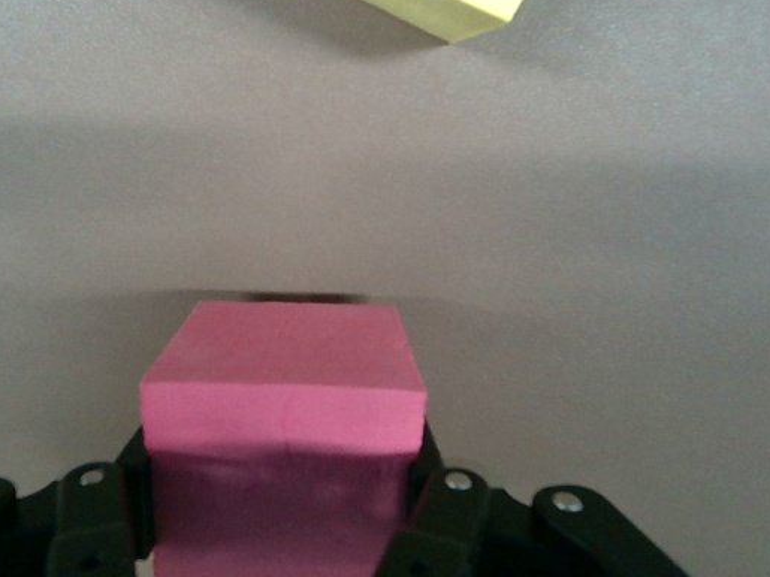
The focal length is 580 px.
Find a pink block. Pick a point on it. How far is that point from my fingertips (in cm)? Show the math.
Where the fingertips would meet: at (289, 443), depth ≈ 16.4 cm
Pink block: at (283, 408), depth ≈ 12.1 cm
Ahead = object depth - fingertip depth = 12.1 - 16.4 = -4.3 cm
Right of the fingertips ≈ 0.1 cm
Down from the fingertips ≈ -2.4 cm
Total distance = sqrt(ahead^2 + right^2 + down^2) = sqrt((-4.3)^2 + 0.1^2 + (-2.4)^2) = 4.9 cm
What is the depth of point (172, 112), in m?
0.18
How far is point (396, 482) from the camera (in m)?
0.12
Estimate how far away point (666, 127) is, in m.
0.18
